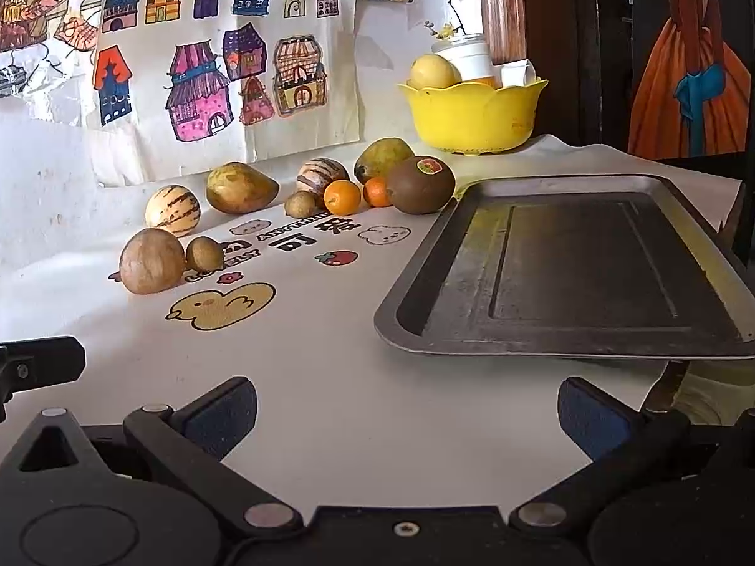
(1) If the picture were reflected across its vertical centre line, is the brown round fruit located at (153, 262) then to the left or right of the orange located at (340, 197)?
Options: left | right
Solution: right
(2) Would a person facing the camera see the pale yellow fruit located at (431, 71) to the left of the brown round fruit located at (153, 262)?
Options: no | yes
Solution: yes
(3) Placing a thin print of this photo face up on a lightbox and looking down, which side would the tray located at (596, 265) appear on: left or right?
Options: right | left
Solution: right
